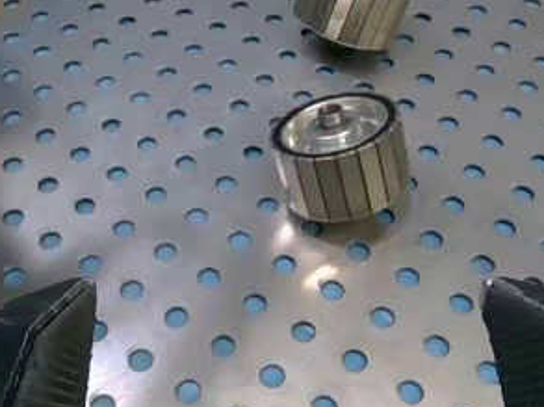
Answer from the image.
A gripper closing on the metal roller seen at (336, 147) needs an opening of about 3.5 centimetres.
